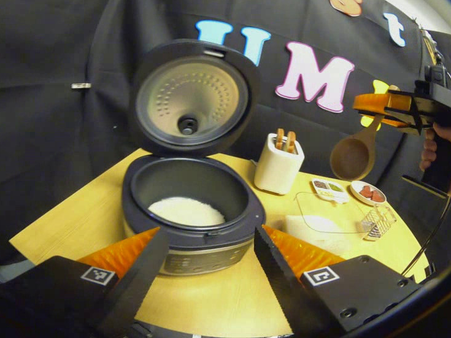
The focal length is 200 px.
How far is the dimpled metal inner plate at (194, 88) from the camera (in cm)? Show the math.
Actual size ≈ 20.1 cm
Edges: (136, 109), (248, 92)
Size in pixels = sqrt((248 - 136)^2 + (109 - 92)^2) = 113 px
Depth = focal length * actual size / size in pixels = 200 * 20.1 / 113 = 35.6 cm
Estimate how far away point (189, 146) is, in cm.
39.7
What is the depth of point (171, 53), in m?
0.253
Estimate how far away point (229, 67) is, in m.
0.293
